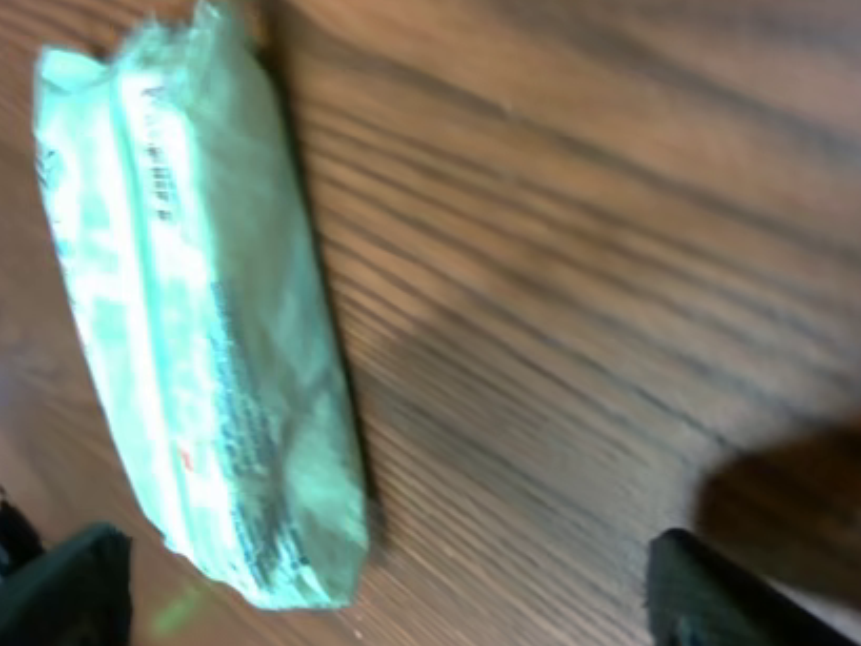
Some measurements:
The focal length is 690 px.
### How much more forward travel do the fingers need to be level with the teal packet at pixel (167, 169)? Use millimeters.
The teal packet at pixel (167, 169) is 40 millimeters ahead.

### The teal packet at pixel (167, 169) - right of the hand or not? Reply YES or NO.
NO

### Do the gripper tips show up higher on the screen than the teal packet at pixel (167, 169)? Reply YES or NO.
NO.

